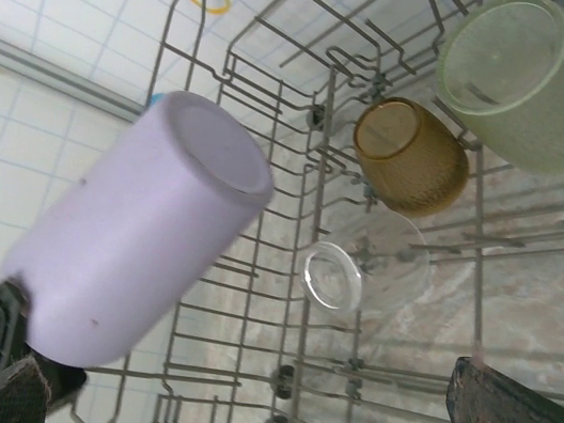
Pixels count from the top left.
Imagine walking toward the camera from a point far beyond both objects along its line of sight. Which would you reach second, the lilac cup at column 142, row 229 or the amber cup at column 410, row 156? The lilac cup
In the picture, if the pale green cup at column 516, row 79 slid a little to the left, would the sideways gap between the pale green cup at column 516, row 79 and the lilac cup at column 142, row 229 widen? No
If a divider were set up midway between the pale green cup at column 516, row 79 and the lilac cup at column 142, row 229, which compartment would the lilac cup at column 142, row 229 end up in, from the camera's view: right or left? Left
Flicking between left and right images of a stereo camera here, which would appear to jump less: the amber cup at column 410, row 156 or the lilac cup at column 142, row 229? The amber cup
